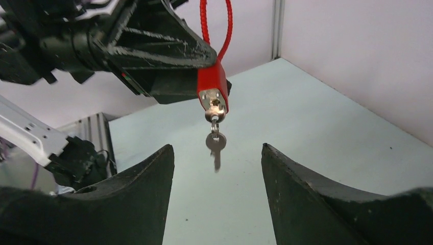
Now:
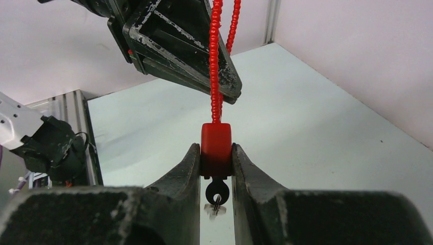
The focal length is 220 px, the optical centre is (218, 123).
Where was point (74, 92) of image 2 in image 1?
[97, 114]
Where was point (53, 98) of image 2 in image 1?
[80, 120]
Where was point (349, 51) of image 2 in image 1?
[351, 61]
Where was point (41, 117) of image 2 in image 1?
[67, 138]
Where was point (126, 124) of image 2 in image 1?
[141, 142]
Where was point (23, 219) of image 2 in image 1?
on the gripper
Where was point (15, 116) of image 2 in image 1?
[44, 137]
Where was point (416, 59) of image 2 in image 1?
[417, 64]
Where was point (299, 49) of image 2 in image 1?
[304, 62]
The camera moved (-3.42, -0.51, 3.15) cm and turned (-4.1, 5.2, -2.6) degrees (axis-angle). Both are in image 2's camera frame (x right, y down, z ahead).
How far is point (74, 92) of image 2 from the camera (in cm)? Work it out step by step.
Same point in image 1: (97, 114)
Lens distortion: small
Without the rotation = (97, 114) rotated by (4.1, -5.2, 2.6) degrees = (70, 91)
Disparity in x = 70 - 74 = -4 px, too small to triangulate
Depth by eye ~ 67.9 cm
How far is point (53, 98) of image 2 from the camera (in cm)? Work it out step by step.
Same point in image 1: (80, 120)
Lens distortion: small
Without the rotation = (80, 120) rotated by (4.1, -5.2, 2.6) degrees = (50, 96)
Disparity in x = 50 - 53 = -3 px, too small to triangulate
Depth by eye ~ 66.4 cm
